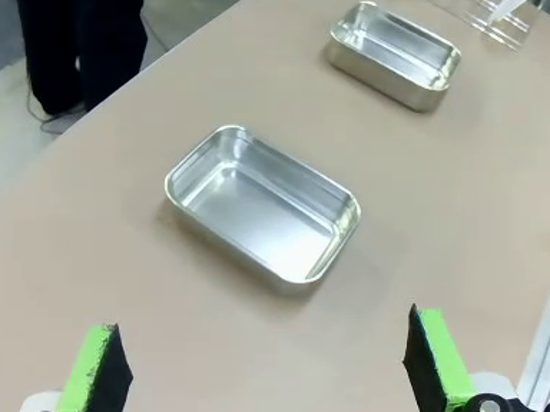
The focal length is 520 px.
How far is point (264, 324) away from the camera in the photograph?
50.8 cm

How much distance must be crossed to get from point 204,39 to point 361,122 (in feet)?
0.848

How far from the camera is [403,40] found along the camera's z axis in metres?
0.770

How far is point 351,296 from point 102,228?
0.274 meters

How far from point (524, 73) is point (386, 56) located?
27.0cm

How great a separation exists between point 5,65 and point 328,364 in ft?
6.253

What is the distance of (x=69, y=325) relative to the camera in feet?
1.541

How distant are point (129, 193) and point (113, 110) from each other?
130 mm

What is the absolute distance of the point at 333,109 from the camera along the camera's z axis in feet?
2.249

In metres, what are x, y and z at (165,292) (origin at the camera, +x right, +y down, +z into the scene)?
(-0.109, 0.087, 0.507)

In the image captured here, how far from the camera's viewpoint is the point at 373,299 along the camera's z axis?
54.2 centimetres

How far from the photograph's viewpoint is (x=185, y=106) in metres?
0.645

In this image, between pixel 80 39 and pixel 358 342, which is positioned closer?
pixel 358 342

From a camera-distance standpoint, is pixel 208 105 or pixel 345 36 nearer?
pixel 208 105

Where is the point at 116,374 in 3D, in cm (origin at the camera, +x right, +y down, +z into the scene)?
(-4.1, 4.5, 12.9)

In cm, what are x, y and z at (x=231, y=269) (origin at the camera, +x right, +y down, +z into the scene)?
(-4.5, 6.6, 53.4)

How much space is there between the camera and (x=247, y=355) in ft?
1.596

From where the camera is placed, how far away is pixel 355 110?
69.0 cm

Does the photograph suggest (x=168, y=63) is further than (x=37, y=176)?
Yes

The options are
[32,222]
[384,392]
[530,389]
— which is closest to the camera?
[384,392]

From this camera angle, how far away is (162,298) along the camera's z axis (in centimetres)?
50.4

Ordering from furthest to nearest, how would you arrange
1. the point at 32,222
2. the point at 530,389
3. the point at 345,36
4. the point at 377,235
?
the point at 345,36 → the point at 530,389 → the point at 377,235 → the point at 32,222

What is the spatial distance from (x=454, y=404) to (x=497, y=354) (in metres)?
0.487
